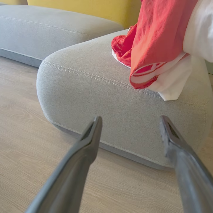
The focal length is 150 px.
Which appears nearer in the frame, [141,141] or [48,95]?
[141,141]

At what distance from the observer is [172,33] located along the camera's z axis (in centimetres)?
20.8

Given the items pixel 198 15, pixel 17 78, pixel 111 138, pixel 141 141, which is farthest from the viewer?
pixel 17 78

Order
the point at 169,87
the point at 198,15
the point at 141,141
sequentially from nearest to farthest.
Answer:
the point at 198,15
the point at 169,87
the point at 141,141

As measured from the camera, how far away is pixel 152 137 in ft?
1.275

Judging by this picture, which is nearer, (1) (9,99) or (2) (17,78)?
(1) (9,99)

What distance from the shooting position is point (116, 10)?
1114mm

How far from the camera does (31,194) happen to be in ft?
1.628

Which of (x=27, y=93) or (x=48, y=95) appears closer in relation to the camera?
(x=48, y=95)

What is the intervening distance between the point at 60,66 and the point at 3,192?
427mm

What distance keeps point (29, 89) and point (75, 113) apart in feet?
1.946

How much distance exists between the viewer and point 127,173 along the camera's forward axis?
1.754 feet

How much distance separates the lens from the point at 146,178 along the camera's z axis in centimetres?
51.7

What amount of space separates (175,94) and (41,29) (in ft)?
2.903

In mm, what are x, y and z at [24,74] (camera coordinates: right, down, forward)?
(-549, -219, 1081)

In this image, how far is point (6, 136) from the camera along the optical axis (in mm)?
670

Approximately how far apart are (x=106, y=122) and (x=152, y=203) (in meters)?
0.306

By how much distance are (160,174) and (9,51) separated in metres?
1.239

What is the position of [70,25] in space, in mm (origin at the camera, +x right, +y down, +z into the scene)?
(-196, -450, 834)

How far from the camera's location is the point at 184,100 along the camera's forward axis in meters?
0.325

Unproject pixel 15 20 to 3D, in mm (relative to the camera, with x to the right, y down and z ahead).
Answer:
(-549, -528, 956)

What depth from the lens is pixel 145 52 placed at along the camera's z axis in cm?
22.9

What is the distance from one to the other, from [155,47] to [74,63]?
0.279m
